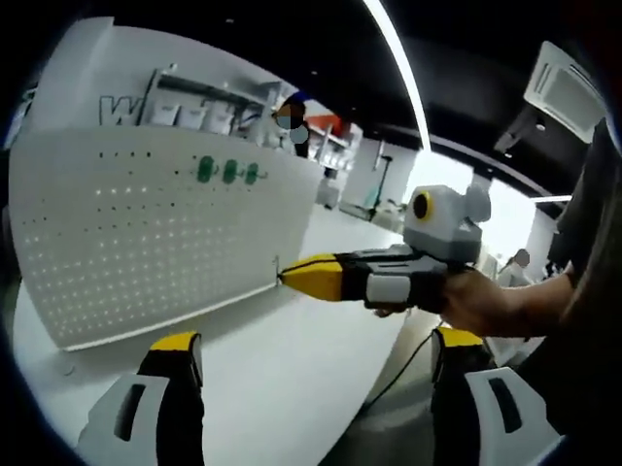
How far into the scene is the white table seen at (292, 369), counting from the camera? In cm, please.
Answer:
34.4
what is distance of pixel (435, 214) to the camera
In cm, please.
Answer:
15.0
Tell me by how much pixel (330, 177) is farther from the camera than the white pegboard mounting plate seen at (146, 233). In cm, please.
Answer:
402.1
